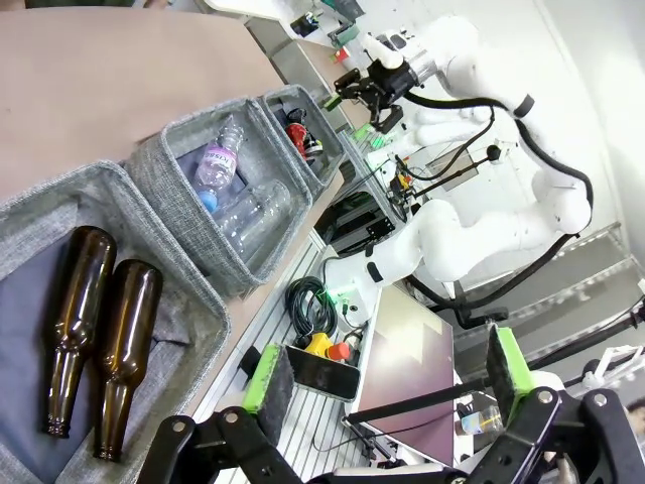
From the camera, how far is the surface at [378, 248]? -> 93.9 centimetres
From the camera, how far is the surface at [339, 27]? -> 221.4 centimetres
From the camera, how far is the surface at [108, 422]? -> 24.9 centimetres
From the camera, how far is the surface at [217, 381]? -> 58.3 centimetres
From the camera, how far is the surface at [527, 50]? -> 234.3 centimetres
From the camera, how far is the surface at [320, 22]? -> 205.3 centimetres
